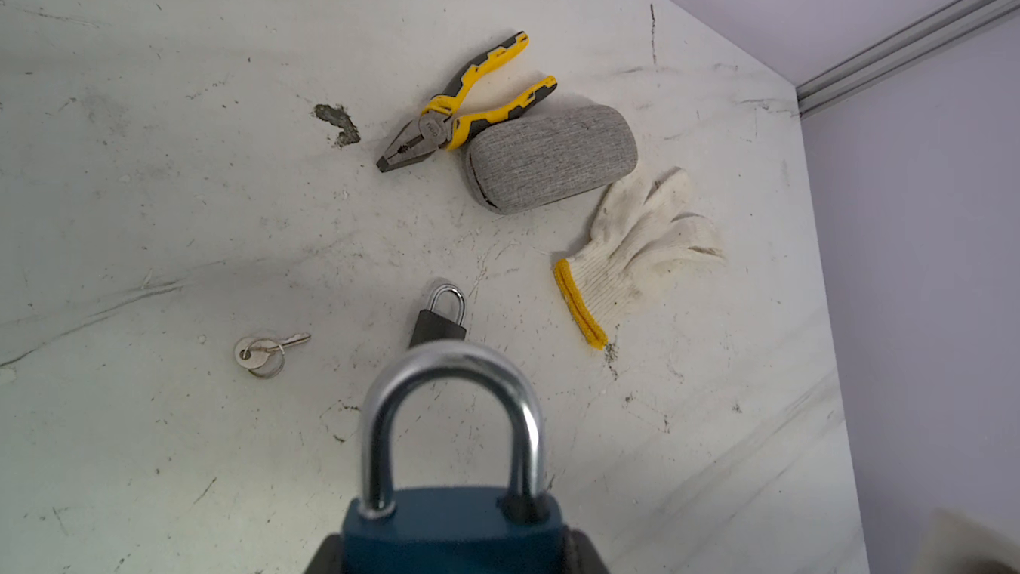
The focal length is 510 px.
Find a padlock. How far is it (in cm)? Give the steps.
Position in the image: (452, 555)
Endpoints: (342, 531), (563, 541)
Size in pixels = sqrt((563 - 342)^2 + (541 - 531)^2) = 221 px
Physical size: about 3.6 cm
Distance from the camera = focal length * physical size / size in pixels = 510 * 3.6 / 221 = 8.3 cm
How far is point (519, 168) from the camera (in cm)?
34.3
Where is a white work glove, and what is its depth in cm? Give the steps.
Position in the image: (614, 275)
Endpoints: (599, 207), (660, 288)
Size in pixels = sqrt((660 - 599)^2 + (288 - 207)^2) = 101 px
Physical size: about 8.4 cm
Distance from the camera = focal length * physical size / size in pixels = 510 * 8.4 / 101 = 42.4 cm
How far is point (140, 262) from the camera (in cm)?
24.9
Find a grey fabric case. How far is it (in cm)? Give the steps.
Position in the image: (538, 158)
Endpoints: (537, 114), (562, 198)
Size in pixels = sqrt((562 - 537)^2 + (198 - 114)^2) = 88 px
Physical size: about 5.9 cm
Distance from the camera = focal length * physical size / size in pixels = 510 * 5.9 / 88 = 34.2 cm
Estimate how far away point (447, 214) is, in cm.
34.7
